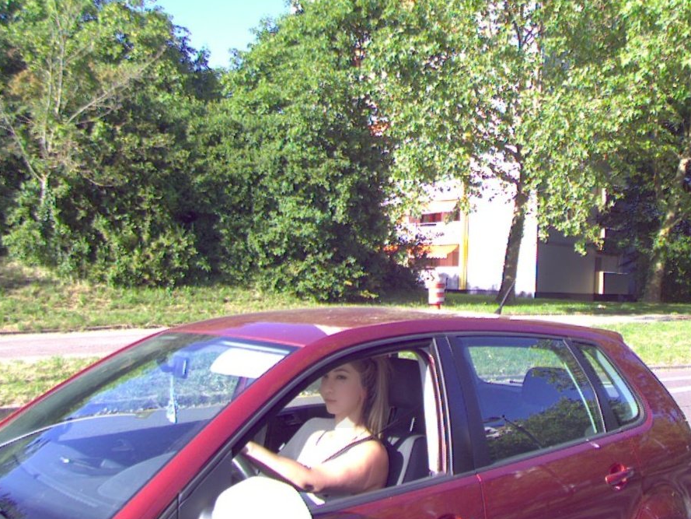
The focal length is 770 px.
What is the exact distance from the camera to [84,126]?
20.9 metres

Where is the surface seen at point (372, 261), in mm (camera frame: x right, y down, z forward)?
(876, 60, 24536)

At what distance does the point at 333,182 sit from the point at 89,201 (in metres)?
6.85

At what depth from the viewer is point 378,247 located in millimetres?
24377

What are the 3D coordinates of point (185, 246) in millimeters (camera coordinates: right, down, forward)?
(-4457, -336, 21689)

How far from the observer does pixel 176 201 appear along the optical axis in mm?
21759

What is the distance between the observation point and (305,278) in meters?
22.2

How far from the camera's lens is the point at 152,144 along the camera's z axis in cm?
2055

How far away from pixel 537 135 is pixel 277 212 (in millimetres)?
7718

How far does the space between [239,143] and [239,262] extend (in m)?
3.57

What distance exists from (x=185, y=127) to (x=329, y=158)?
4340mm

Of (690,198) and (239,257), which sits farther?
(690,198)

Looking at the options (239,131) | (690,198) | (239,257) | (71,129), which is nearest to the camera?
(71,129)

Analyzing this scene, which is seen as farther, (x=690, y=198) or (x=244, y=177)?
(x=690, y=198)

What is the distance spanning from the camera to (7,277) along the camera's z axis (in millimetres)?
18538

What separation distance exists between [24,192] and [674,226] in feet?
108

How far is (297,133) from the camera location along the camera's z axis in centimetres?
2286

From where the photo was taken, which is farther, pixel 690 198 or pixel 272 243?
pixel 690 198

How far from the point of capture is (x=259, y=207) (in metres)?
22.4

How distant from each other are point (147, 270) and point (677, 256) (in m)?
27.8

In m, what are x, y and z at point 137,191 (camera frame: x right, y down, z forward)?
(-5.54, -1.72, 20.82)

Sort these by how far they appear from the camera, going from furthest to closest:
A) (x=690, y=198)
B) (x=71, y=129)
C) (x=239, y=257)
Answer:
(x=690, y=198) → (x=239, y=257) → (x=71, y=129)

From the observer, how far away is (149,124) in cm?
2340
